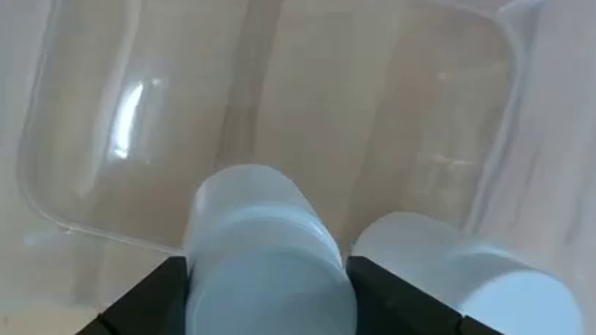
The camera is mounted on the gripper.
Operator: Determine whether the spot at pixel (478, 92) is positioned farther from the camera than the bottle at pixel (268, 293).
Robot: Yep.
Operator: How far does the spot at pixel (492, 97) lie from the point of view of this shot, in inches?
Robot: It's about 8.0 inches away.
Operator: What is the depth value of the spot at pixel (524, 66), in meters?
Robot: It's 0.207 meters away.
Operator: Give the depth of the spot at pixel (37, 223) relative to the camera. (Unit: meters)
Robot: Roughly 0.170 meters from the viewpoint.
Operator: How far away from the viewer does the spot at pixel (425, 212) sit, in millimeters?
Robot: The camera is 200 millimeters from the spot at pixel (425, 212).
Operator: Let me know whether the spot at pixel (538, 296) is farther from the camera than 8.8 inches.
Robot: Nope.
